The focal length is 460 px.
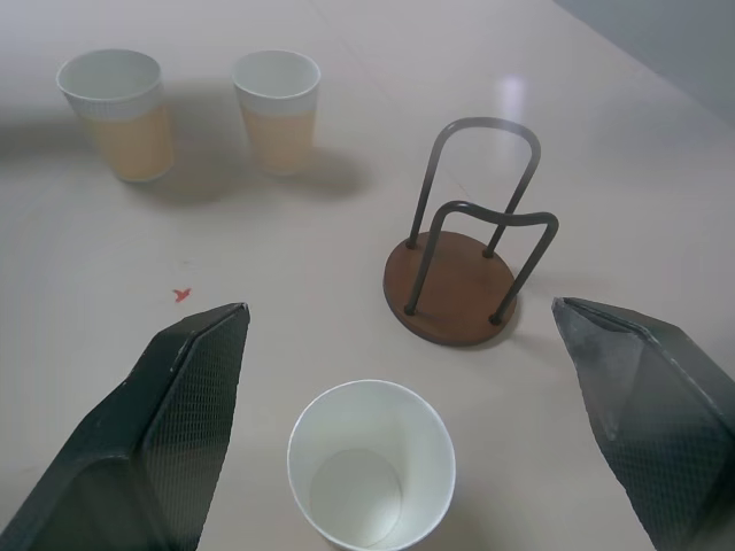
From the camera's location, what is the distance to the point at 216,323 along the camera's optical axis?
84mm

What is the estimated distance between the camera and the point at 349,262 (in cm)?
35.5

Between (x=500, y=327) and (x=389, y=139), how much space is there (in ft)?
0.741

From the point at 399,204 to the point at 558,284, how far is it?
0.484 feet

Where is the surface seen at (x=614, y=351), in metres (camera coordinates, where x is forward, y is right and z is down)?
(0.079, 0.045, 0.014)

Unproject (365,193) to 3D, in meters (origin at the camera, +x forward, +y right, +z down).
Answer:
(0.404, 0.004, -0.073)

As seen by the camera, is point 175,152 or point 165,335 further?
point 175,152

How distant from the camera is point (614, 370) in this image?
0.260ft

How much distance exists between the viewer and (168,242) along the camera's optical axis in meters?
0.349

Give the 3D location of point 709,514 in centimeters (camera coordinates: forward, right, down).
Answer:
(6.3, 4.9, 3.4)

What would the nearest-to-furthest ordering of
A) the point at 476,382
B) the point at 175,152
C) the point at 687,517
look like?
the point at 687,517, the point at 476,382, the point at 175,152

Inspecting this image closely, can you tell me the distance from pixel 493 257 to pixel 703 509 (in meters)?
0.314

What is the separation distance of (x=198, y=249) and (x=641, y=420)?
1.067ft

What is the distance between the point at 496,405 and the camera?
29.8cm

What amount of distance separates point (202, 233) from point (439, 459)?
245mm

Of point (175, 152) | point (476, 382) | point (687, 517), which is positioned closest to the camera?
point (687, 517)

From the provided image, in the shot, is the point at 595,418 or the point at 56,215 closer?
the point at 595,418

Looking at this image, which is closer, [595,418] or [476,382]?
[595,418]

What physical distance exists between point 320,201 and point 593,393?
0.328 meters

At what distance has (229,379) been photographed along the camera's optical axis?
0.087 meters

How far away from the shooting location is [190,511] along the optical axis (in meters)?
0.069

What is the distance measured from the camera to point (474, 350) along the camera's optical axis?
32.0 cm

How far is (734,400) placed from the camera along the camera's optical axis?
0.062 metres
